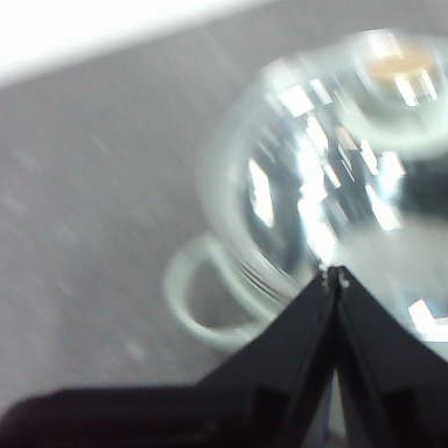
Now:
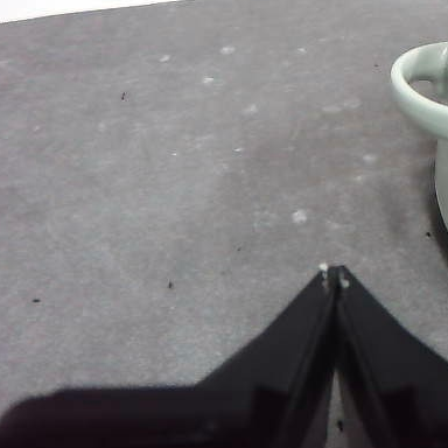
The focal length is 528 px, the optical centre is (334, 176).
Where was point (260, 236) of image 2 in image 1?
[101, 373]
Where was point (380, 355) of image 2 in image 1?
on the gripper
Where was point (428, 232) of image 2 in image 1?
hidden
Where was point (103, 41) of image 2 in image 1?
out of view
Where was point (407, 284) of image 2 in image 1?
hidden
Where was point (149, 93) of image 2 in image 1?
out of view
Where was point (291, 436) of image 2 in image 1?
on the gripper
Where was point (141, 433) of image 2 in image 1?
on the gripper
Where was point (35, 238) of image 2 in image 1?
out of view
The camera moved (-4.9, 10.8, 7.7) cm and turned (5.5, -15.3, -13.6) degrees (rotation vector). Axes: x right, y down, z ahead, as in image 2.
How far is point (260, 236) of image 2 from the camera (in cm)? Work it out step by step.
Same point in image 1: (101, 373)
Lens distortion: small
Without the rotation = (101, 373) rotated by (-5.5, 15.3, 13.6) degrees = (207, 371)
Parallax in y = 371 - 236 = 135 px
Pixels from centre = 371 - 176 = 195 px
Depth = (focal length × move down - pixels from centre × move ahead) / parallax = (528 × 10.8 - 195 × 7.7) / 135 = (5702.4 - 1501.5) / 135 = 4200.9 / 135 = 31.1 cm
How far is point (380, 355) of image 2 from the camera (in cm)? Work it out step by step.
Same point in image 1: it moves with the camera, so can't triangulate
Depth by eye ≈ 8.7 cm
